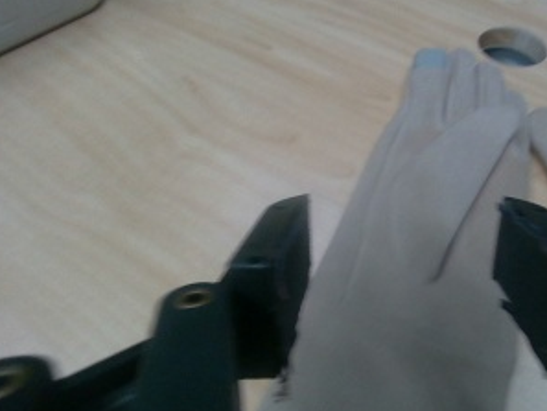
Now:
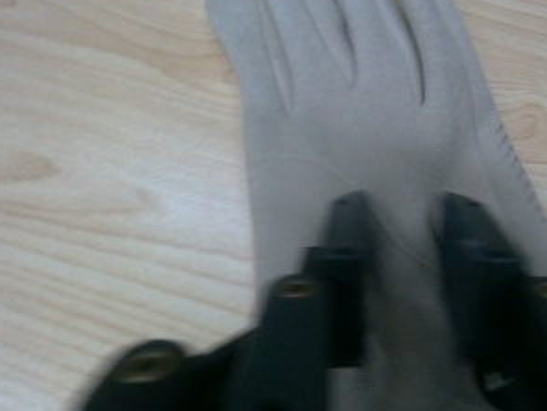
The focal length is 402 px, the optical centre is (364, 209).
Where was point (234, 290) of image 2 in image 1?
out of view
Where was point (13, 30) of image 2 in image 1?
[391, 115]
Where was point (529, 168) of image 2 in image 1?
out of view
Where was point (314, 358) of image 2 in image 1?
on the gripper
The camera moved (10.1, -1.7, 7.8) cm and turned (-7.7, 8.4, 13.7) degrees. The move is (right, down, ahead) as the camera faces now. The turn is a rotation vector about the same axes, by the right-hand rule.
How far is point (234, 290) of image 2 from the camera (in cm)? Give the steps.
Same point in image 1: out of view, so can't triangulate
Estimated depth ≈ 11.0 cm
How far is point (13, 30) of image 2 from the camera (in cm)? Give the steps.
Same point in image 1: (391, 115)
Lens distortion: small
Corrected for the turn = (391, 115) rotated by (7.7, -8.4, -13.7) degrees = (301, 59)
Shift in x = 301 - 13 = 288 px
Pixels from centre = 301 - 364 = -63 px
Depth = (focal length · move right - pixels from centre · move ahead) / shift = (402 · 10.1 - (-63) · 7.8) / 288 = (4060.2 - (-491.4)) / 288 = 4551.6 / 288 = 15.8 cm
